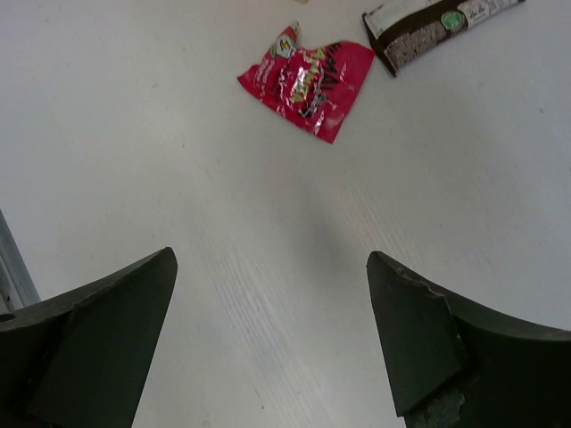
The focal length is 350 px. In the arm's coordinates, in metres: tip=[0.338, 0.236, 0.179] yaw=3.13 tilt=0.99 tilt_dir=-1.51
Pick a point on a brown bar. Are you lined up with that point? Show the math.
Brown bar: pixel (428, 27)
Spot straight below the gripper: (299, 255)
Error right in the image: about 0.110 m
Error up in the image: about 0.188 m
Image right, in the arm's axes = (cos(yaw), sin(yaw)) = (cos(3.13), sin(3.13)) = (-1.000, 0.012)
Image up, in the arm's axes = (-sin(yaw), cos(yaw)) = (-0.012, -1.000)
Move = error right * image right + error up * image up = 0.110 * (-1.000, 0.012) + 0.188 * (-0.012, -1.000) = (-0.112, -0.187) m
Goal = tip + move = (0.338, 0.236) + (-0.112, -0.187) = (0.226, 0.049) m
Distance to move = sqrt((-0.112)^2 + (-0.187)^2) = 0.218 m
Lined up (within 0.02 m)? 0.218 >= 0.02, so no
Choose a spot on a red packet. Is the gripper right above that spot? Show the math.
Red packet: pixel (308, 78)
Spot straight below the gripper: (299, 255)
Error right in the image: about 0.010 m
Error up in the image: about 0.149 m
Image right, in the arm's axes = (cos(yaw), sin(yaw)) = (cos(3.13), sin(3.13)) = (-1.000, 0.012)
Image up, in the arm's axes = (-sin(yaw), cos(yaw)) = (-0.012, -1.000)
Move = error right * image right + error up * image up = 0.010 * (-1.000, 0.012) + 0.149 * (-0.012, -1.000) = (-0.012, -0.149) m
Goal = tip + move = (0.338, 0.236) + (-0.012, -0.149) = (0.326, 0.087) m
Distance to move = sqrt((-0.012)^2 + (-0.149)^2) = 0.149 m
Lined up (within 0.02 m)? 0.149 >= 0.02, so no
